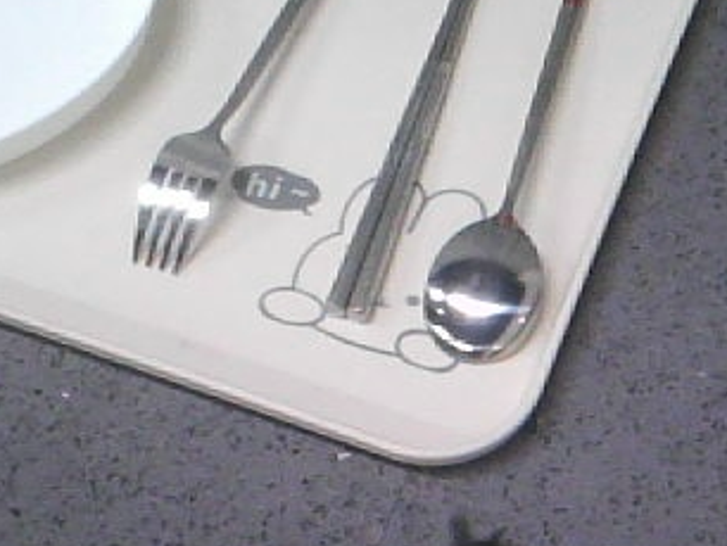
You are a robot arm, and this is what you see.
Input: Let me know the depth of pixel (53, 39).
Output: 45.1 cm
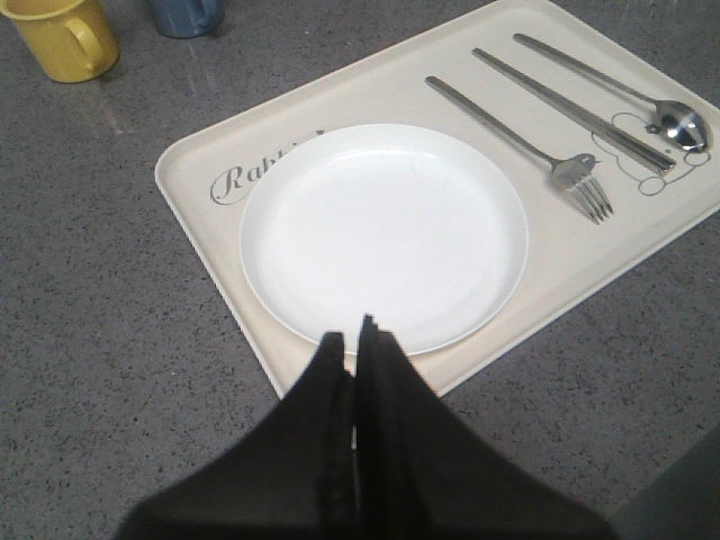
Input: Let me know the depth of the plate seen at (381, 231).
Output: 37.1 cm
